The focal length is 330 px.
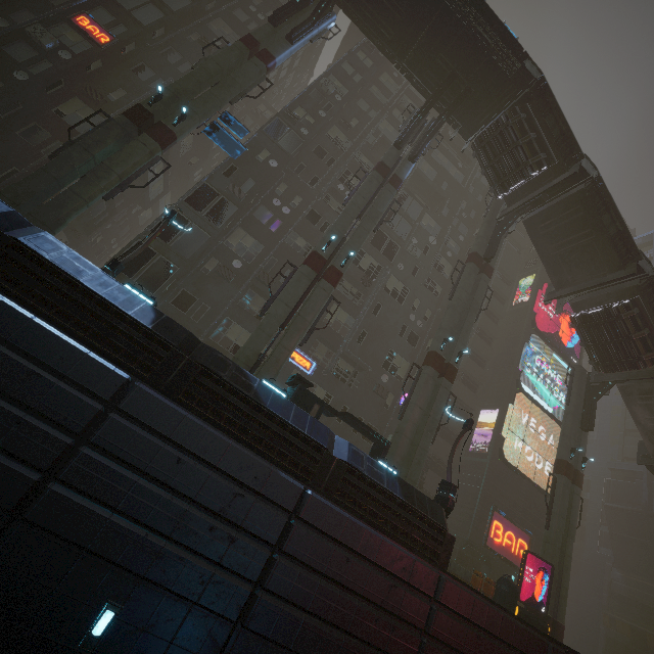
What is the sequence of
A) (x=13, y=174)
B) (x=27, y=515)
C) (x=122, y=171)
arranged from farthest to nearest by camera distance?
(x=13, y=174)
(x=122, y=171)
(x=27, y=515)

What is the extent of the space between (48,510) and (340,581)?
26.3 ft

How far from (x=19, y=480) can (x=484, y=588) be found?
2055 centimetres

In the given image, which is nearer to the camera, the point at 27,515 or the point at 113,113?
the point at 27,515

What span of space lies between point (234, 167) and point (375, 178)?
10011mm

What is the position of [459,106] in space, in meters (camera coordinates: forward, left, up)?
(22.59, -9.14, 15.22)

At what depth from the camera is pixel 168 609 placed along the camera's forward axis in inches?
320

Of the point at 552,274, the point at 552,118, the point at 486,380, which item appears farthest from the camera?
the point at 486,380

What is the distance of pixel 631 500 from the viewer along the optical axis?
41.2 meters

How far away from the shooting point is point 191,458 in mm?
9156

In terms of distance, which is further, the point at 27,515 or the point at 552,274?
the point at 552,274

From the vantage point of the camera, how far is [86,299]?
9320 millimetres

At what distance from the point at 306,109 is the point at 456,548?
37364 millimetres

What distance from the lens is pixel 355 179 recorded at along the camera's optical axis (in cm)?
2984

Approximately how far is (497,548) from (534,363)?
674 inches

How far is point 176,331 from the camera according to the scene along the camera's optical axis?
10469 mm

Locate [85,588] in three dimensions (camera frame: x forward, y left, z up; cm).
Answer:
(760, 562, -607)

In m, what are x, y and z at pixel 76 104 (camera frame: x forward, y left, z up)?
(21.00, 16.11, 14.27)

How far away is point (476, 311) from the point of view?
22.1m

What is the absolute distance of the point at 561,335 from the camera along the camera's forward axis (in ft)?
117

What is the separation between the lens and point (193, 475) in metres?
8.89

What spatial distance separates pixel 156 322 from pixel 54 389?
307 centimetres

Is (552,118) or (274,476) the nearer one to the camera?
(274,476)
